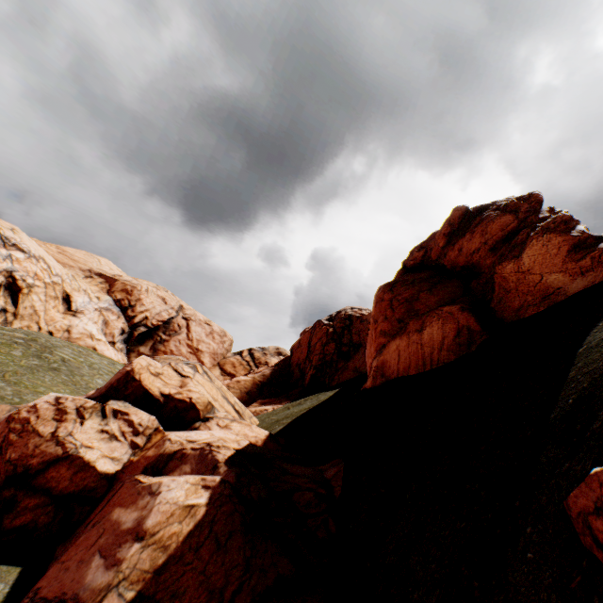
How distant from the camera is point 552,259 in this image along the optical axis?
1042cm

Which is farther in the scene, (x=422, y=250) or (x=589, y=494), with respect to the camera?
(x=422, y=250)

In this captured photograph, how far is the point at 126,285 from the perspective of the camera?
53406 mm

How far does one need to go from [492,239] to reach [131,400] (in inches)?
745

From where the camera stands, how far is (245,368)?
6294 centimetres

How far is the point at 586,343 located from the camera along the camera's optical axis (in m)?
6.57

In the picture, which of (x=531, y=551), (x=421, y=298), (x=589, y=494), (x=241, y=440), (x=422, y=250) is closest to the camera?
(x=589, y=494)

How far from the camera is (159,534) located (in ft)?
22.9

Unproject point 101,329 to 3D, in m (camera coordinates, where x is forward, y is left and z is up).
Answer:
(47.66, 31.65, -4.39)

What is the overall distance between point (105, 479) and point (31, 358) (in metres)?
23.3

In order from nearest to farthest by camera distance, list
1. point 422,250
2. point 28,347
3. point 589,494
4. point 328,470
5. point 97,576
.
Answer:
point 589,494, point 97,576, point 328,470, point 422,250, point 28,347

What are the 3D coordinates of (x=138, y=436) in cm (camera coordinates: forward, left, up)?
(1284, 692, -576)

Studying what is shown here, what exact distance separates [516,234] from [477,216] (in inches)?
110

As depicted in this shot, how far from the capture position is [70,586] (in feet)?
21.6

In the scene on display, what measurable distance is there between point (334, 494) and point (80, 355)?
112 feet

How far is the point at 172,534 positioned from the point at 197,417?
376 inches

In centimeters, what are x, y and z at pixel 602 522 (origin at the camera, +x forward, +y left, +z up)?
(324, -324, -237)

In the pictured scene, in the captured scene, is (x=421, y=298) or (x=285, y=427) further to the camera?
(x=285, y=427)

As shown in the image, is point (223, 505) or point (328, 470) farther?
point (328, 470)

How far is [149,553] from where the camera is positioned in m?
6.67

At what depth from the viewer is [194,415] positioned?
16.1 m

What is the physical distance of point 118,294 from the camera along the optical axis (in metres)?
52.7

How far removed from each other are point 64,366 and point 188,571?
2899 cm
